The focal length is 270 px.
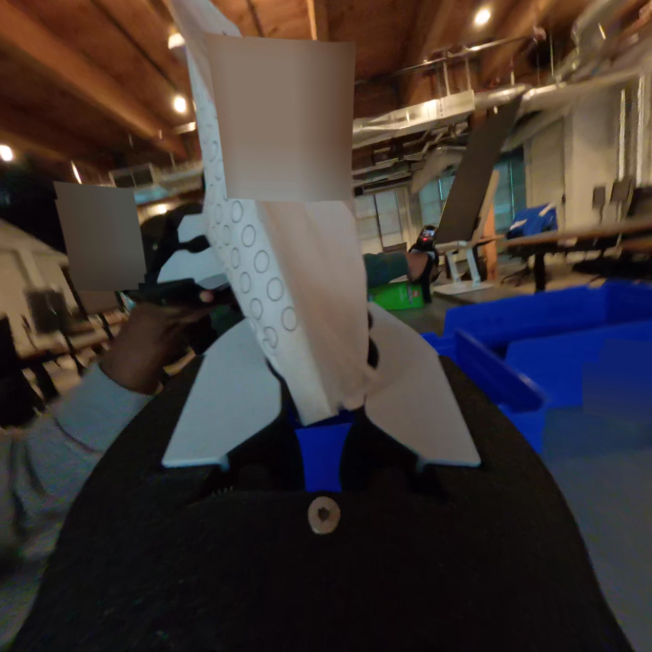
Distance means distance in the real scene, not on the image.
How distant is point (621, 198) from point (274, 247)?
602.2 cm

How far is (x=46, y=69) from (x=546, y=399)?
427.6cm

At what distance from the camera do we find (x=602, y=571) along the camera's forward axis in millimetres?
184

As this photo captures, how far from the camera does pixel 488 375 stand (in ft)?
1.011

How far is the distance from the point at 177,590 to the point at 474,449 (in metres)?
0.062

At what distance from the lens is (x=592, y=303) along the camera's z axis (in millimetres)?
487

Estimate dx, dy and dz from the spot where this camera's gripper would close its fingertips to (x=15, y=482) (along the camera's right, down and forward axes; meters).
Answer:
(-0.270, 0.147, 0.096)

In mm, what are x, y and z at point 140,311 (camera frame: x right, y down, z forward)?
(-183, -15, 269)

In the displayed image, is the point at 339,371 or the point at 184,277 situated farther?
the point at 184,277

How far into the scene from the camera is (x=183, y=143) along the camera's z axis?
4274 mm

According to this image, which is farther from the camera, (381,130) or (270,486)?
(381,130)

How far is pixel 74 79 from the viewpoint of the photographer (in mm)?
2711

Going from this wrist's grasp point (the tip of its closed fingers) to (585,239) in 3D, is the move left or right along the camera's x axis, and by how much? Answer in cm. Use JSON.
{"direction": "right", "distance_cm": 173.5}

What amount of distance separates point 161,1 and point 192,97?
1.238 m

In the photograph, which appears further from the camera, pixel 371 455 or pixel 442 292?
pixel 442 292

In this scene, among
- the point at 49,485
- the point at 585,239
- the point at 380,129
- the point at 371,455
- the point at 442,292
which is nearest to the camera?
the point at 371,455

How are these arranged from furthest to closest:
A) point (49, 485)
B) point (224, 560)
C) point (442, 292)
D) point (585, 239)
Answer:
point (585, 239)
point (442, 292)
point (49, 485)
point (224, 560)

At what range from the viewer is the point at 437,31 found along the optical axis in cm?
293.5

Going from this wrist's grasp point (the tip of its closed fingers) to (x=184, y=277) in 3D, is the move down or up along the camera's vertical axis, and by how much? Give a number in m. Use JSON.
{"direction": "up", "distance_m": 0.024}

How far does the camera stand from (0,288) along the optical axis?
4337 millimetres

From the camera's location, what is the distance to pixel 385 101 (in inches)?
172.52

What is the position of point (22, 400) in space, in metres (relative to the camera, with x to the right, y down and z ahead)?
(-1.666, 0.409, 1.502)

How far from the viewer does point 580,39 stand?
302.8 centimetres

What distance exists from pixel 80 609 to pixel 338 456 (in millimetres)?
222

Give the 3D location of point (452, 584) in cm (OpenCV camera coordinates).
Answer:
(1.9, 3.9, 4.2)

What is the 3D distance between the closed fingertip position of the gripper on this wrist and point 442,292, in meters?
0.956

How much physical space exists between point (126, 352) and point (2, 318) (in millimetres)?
1915
